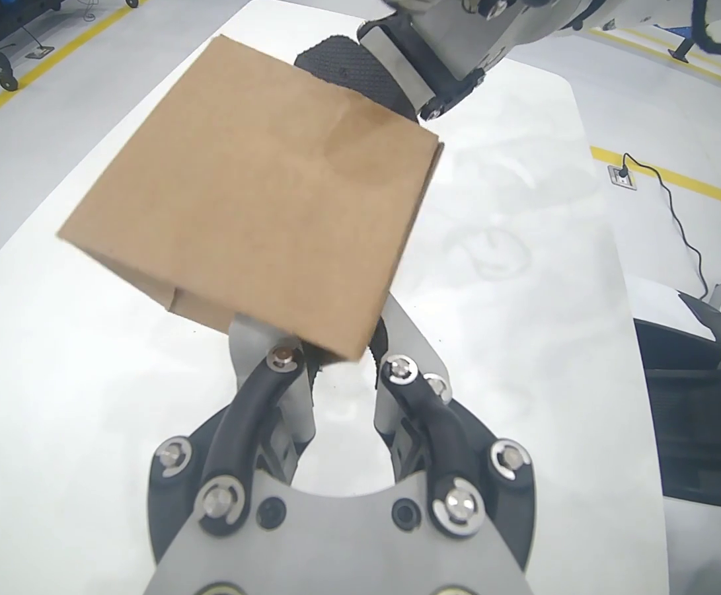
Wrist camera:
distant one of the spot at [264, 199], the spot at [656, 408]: The spot at [656, 408].
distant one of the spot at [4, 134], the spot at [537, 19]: The spot at [4, 134].
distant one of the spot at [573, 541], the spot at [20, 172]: The spot at [20, 172].
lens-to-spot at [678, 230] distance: 1303 mm.
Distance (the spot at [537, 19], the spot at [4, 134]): 1936 mm.
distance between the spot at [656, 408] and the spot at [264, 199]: 801 mm.
